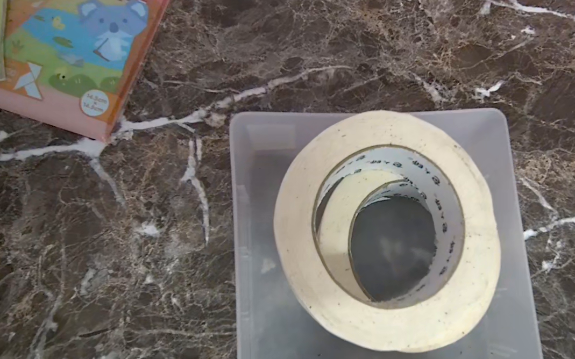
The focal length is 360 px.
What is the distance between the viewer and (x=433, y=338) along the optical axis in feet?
0.539

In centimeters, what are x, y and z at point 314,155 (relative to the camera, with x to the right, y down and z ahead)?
(1.5, -1.1, 18.9)

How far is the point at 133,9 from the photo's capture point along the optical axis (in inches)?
11.48

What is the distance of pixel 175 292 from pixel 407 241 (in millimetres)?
161

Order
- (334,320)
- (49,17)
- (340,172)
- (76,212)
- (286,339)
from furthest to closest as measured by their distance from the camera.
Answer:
1. (49,17)
2. (76,212)
3. (286,339)
4. (340,172)
5. (334,320)

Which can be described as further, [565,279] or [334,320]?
[565,279]

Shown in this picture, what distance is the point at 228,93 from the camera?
0.285 m

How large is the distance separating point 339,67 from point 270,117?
0.099 metres

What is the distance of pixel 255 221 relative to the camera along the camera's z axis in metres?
0.258

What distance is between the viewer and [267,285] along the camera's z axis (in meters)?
0.246

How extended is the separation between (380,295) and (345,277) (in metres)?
0.051

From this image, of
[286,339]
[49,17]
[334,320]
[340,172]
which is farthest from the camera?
[49,17]

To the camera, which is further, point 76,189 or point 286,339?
point 76,189

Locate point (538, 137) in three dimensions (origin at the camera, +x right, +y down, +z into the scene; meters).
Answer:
(0.204, -0.032, 0.269)

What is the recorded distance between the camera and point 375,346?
0.541 ft

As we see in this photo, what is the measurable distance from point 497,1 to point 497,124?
15.2 cm

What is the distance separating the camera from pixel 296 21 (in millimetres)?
300

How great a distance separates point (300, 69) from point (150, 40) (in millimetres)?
111

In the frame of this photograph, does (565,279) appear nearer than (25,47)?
Yes

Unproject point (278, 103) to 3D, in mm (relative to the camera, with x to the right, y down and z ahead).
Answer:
(-5, -52, 282)

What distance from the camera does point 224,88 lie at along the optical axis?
286 mm

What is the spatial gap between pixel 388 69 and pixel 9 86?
263 millimetres

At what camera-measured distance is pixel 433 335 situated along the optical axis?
16.4cm
